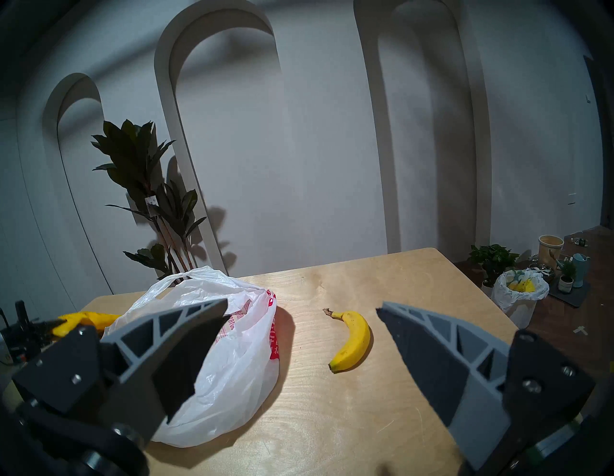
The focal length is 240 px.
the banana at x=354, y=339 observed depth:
0.36 m
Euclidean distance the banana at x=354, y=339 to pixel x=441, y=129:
1.77 m
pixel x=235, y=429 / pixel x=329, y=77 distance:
1.61 m
